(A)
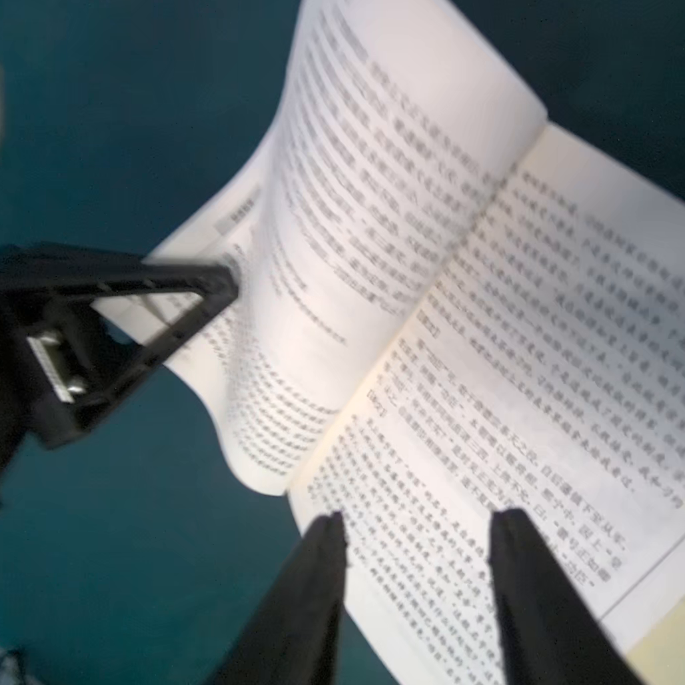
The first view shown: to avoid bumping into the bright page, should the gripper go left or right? Left.
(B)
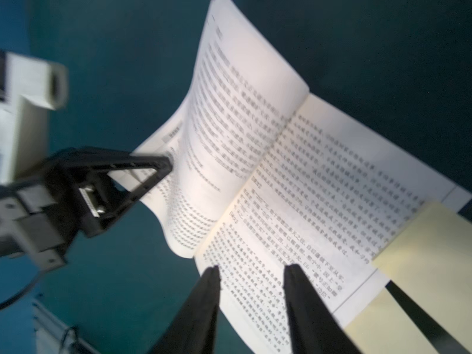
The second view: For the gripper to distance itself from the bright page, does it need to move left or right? Left.
